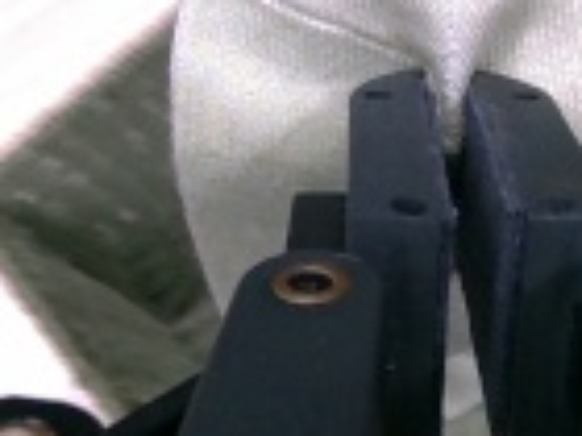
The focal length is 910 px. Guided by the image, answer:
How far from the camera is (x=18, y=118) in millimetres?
418

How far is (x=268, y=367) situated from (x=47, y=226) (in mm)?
262

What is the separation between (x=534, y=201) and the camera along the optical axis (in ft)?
0.27

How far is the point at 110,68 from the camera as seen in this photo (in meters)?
0.28

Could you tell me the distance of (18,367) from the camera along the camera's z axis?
0.39 m

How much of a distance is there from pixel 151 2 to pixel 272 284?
35.9 cm

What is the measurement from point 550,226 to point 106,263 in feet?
0.95

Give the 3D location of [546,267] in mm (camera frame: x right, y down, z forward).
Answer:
(24, 5, 82)

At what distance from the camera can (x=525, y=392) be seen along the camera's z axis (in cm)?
8.7

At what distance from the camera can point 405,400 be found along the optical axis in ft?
0.28

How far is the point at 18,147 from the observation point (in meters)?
0.28

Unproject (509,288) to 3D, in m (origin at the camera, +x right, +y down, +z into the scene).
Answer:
(0.021, 0.007, 0.085)

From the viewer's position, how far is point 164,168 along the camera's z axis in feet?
1.14

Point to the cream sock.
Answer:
(434, 43)
